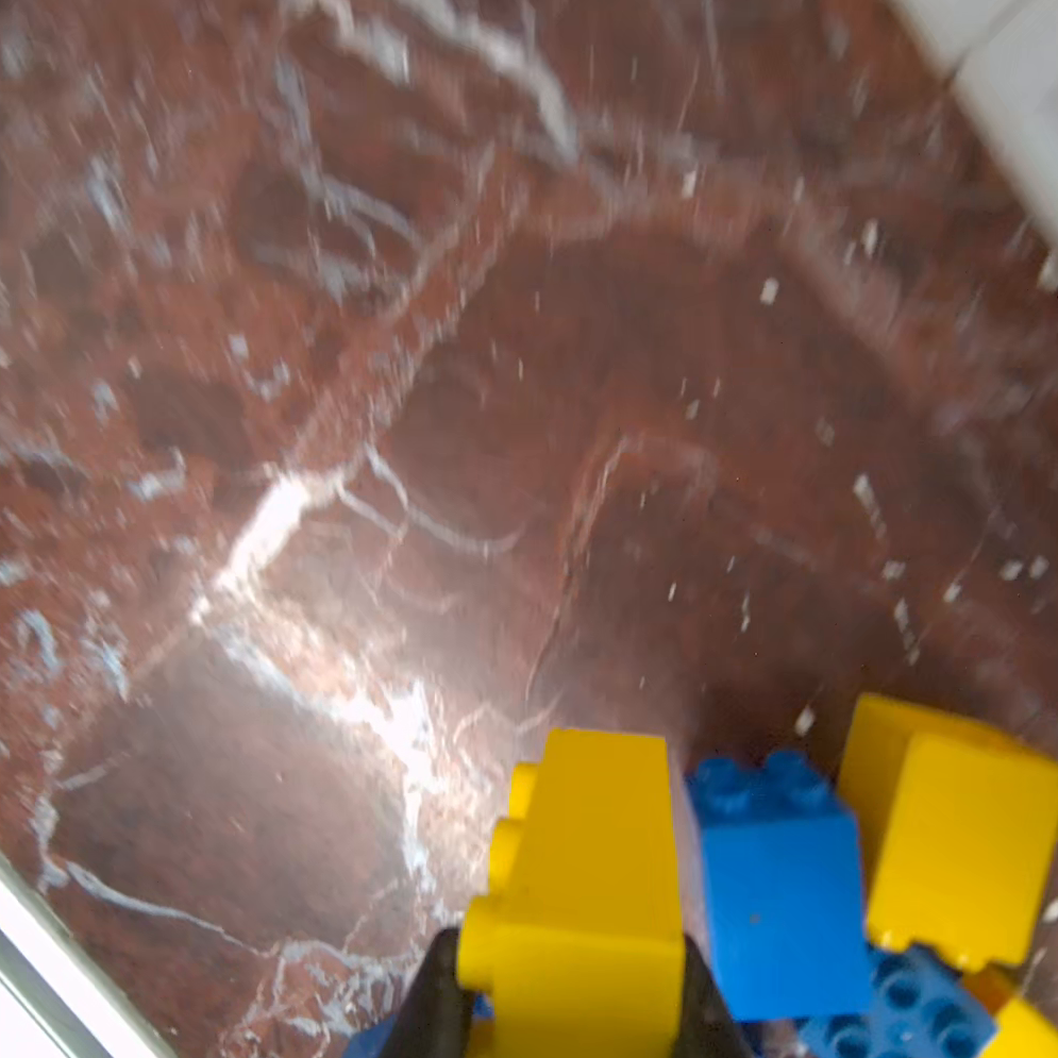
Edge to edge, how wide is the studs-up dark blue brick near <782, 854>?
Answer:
3.2cm
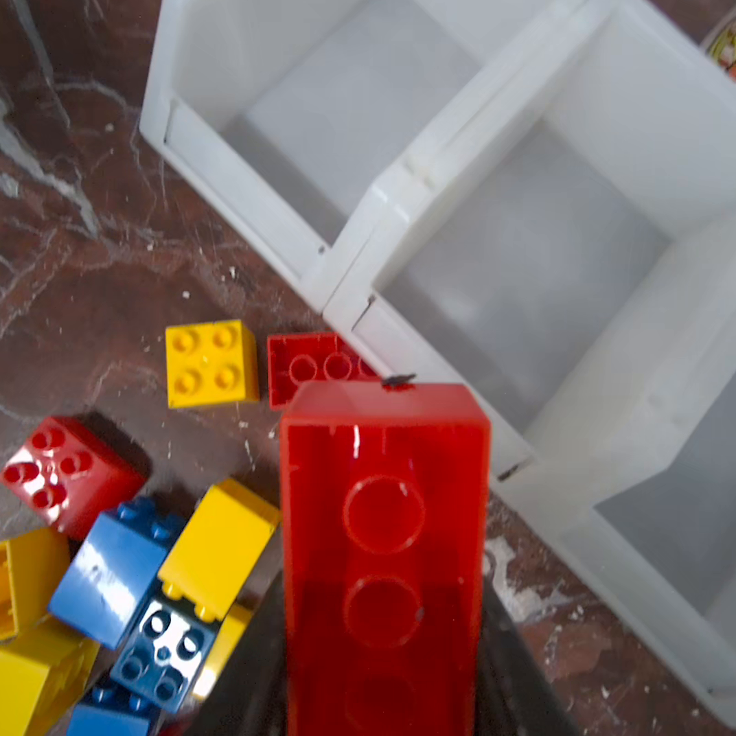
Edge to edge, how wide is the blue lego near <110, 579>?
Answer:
3.3cm
